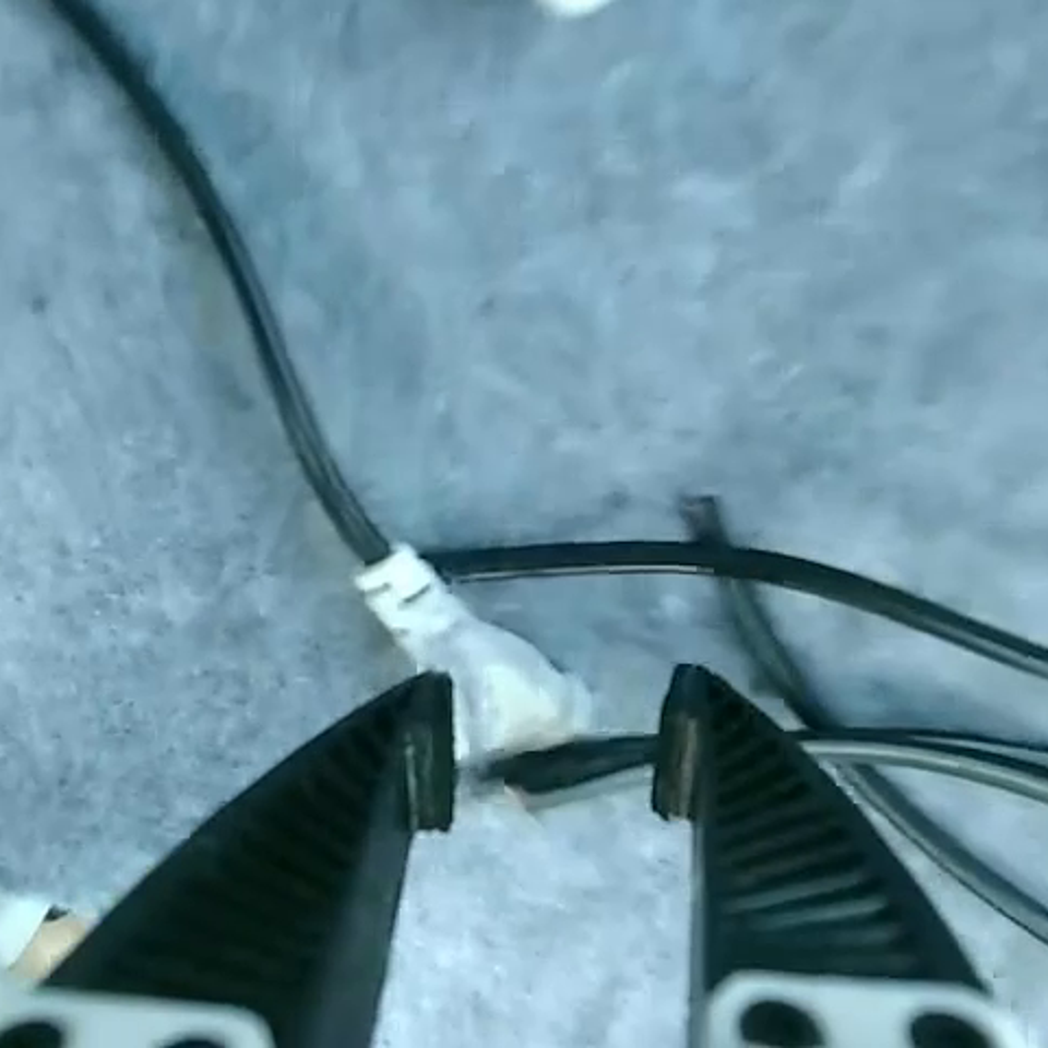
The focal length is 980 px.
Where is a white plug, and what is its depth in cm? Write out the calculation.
Position in the image: (463, 642)
Edge pixels: (425, 562), (537, 747)
Apparent size = √((537 − 425)² + (747 − 562)²) = 216 px
True size ≈ 3.4 cm
Distance from the camera = focal length × true size / apparent size = 980 × 3.4 / 216 = 15.4 cm
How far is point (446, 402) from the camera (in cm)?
13.3
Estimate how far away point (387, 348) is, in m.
0.13
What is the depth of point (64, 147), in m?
0.12
